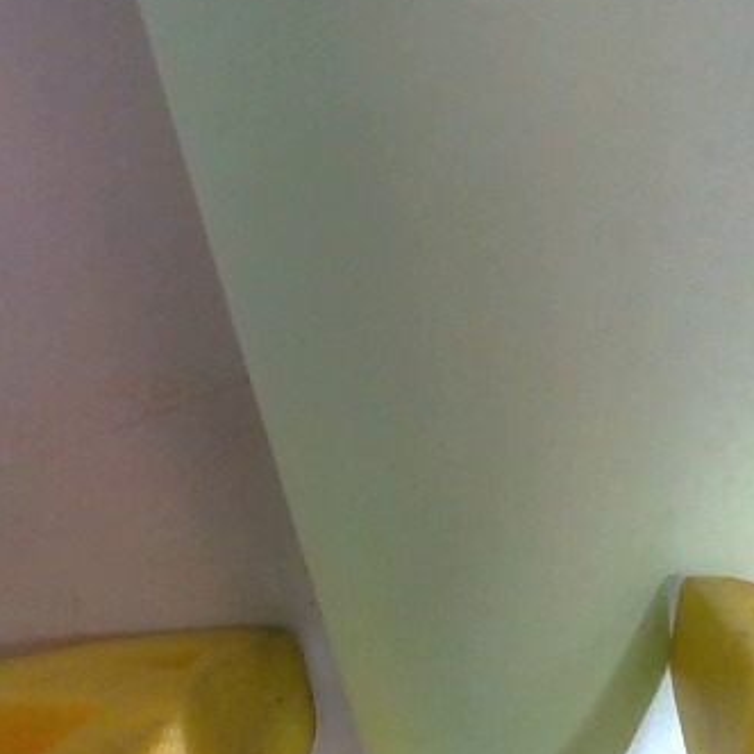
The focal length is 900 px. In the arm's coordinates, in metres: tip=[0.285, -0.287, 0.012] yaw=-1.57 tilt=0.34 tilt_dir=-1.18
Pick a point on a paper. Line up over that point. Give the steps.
Paper: pixel (625, 94)
Spot straight below the gripper: (447, 624)
Offset right in the image ≈ 0.016 m
Offset up in the image ≈ 0.054 m
Image right, in the arm's axes = (cos(yaw), sin(yaw)) = (cos(-1.57), sin(-1.57)) = (0.001, -1.000)
Image up, in the arm's axes = (-sin(yaw), cos(yaw)) = (1.000, 0.001)
Move = offset right * image right + offset up * image up = 0.016 * (0.001, -1.000) + 0.054 * (1.000, 0.001) = (0.054, -0.016) m
Target = tip + move = (0.285, -0.287) + (0.054, -0.016) = (0.339, -0.303) m
Distance to move = sqrt(0.054^2 + (-0.016)^2) = 0.056 m
Lined up before moving (within 0.02 m)? 0.056 >= 0.02, so no
